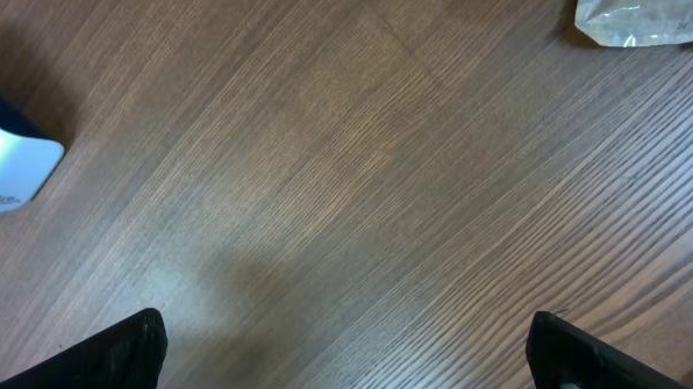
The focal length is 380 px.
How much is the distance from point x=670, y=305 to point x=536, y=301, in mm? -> 113 millimetres
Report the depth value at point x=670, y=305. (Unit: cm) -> 32.8 centimetres
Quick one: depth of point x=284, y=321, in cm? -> 36.3 centimetres
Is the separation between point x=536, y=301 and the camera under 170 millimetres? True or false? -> False
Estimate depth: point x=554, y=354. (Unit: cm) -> 8.3 centimetres
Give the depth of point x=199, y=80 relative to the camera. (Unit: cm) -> 33.4 centimetres
